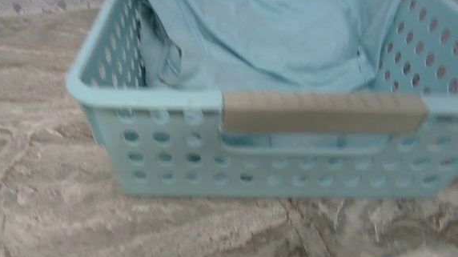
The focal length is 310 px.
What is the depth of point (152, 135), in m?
0.144
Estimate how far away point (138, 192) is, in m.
0.187
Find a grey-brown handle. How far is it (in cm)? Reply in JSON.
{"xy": [323, 114], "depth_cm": 11.8}
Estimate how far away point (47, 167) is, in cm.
20.5
